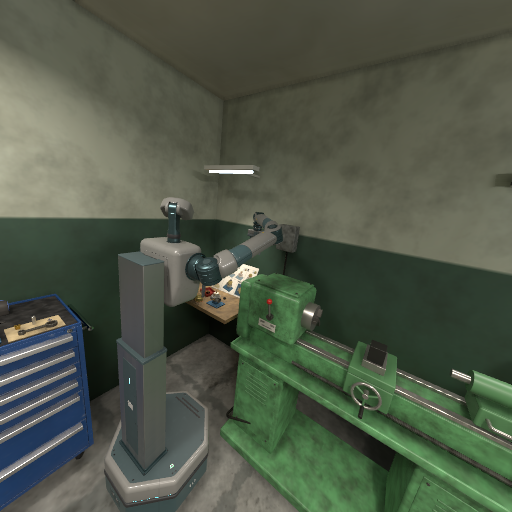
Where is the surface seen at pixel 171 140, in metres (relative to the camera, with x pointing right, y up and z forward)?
(-0.694, 0.949, 1.711)

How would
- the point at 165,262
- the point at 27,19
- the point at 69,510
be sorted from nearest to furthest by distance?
the point at 165,262 → the point at 27,19 → the point at 69,510

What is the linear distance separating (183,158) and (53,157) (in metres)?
0.879

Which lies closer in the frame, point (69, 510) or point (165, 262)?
point (165, 262)

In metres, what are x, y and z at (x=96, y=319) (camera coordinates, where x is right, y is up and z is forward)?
(-1.194, -0.476, 1.560)

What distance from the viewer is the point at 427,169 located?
1.247 m

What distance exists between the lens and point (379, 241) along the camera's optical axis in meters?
1.440

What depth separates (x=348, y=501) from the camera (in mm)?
1199

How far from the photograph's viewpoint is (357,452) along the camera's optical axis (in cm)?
145.2

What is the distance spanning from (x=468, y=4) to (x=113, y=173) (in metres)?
2.047

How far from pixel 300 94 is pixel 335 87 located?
267mm

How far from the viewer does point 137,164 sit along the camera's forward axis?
60.87 inches

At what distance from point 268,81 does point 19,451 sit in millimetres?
2686

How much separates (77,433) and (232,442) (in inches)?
36.85

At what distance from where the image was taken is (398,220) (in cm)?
136.2

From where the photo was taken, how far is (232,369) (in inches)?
84.07

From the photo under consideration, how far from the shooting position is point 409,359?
143.2cm

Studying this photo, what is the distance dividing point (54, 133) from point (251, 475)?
7.730 ft

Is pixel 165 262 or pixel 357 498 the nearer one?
pixel 165 262

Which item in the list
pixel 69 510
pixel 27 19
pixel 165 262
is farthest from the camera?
pixel 69 510

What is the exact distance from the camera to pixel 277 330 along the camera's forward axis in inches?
48.91

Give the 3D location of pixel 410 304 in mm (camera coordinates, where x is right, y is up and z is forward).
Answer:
(1028, -323, 1386)
